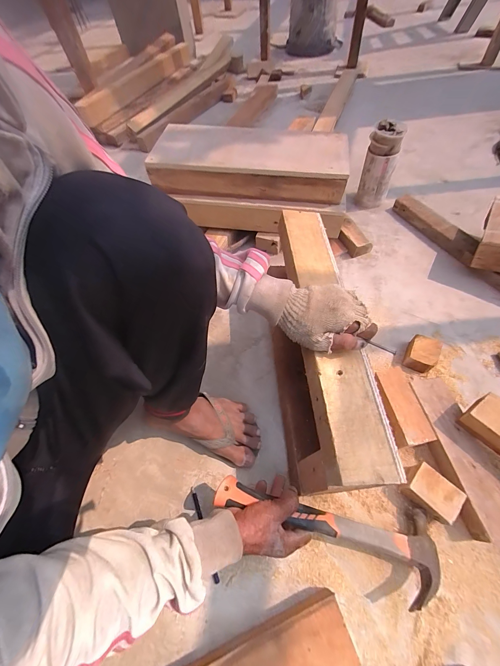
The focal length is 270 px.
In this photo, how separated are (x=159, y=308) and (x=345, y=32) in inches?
101.21

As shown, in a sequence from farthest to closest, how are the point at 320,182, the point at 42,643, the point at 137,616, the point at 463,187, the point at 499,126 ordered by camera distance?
1. the point at 499,126
2. the point at 463,187
3. the point at 320,182
4. the point at 137,616
5. the point at 42,643

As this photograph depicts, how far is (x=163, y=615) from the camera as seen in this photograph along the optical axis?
407 millimetres

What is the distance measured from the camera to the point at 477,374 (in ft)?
1.887

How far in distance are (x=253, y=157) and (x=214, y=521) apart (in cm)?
73.0

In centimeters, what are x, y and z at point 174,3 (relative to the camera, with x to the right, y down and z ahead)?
(-38.4, -167.0, 139.3)

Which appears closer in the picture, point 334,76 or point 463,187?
point 463,187

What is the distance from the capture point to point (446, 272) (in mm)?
738

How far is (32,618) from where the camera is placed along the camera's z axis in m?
0.232

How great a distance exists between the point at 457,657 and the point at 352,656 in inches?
6.10

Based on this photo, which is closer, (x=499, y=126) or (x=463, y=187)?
(x=463, y=187)

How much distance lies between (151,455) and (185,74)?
1805 millimetres

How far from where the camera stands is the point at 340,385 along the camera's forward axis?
367 mm

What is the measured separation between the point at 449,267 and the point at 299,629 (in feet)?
2.706

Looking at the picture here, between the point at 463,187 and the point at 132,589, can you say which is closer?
the point at 132,589

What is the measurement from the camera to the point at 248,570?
1.401 ft

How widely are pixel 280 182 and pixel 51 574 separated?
0.759 metres

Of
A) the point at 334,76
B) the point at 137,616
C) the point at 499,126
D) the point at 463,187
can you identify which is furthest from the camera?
the point at 334,76

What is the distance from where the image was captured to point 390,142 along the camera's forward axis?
717mm

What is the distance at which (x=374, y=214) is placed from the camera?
34.36 inches

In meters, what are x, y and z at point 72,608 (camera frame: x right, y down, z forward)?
(-0.157, 0.243, 0.243)

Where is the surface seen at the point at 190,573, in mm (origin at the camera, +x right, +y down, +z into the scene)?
(-63, 255, 292)

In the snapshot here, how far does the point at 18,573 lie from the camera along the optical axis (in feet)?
0.808
